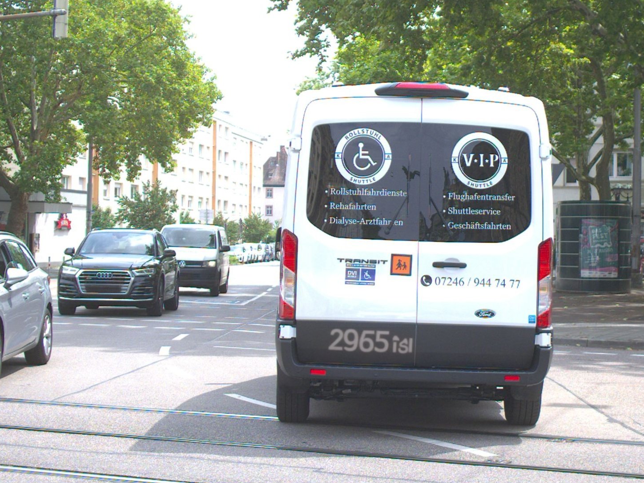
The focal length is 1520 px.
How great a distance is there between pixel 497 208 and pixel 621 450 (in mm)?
1892

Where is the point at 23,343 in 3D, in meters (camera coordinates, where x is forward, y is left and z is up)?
(14.79, 2.88, -0.98)

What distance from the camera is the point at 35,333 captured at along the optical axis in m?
15.4

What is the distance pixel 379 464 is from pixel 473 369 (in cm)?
97

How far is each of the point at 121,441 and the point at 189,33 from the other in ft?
194

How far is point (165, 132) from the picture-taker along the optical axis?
69.1 meters

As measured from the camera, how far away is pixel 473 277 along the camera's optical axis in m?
10.2

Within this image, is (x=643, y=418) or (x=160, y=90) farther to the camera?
(x=160, y=90)

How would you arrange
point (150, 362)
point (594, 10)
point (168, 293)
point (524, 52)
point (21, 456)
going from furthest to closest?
point (524, 52) > point (594, 10) > point (168, 293) > point (150, 362) > point (21, 456)

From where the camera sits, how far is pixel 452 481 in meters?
9.02

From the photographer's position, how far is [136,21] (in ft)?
232

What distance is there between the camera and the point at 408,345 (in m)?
10.3

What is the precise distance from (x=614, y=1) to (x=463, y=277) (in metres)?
33.8

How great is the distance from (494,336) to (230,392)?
4.45 meters

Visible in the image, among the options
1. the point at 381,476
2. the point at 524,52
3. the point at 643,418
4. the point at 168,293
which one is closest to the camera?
the point at 381,476

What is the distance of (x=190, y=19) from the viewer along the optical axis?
6862cm

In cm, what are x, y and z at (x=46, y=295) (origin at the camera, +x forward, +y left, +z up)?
(1582, 285, -56)

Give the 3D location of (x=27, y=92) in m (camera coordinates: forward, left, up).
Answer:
(68.65, 13.21, 6.62)

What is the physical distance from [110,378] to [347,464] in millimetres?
6225

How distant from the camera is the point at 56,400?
43.8 ft

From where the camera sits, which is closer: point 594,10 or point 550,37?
point 594,10

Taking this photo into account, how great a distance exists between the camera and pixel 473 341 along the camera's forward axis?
1015cm

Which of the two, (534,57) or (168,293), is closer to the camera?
(168,293)
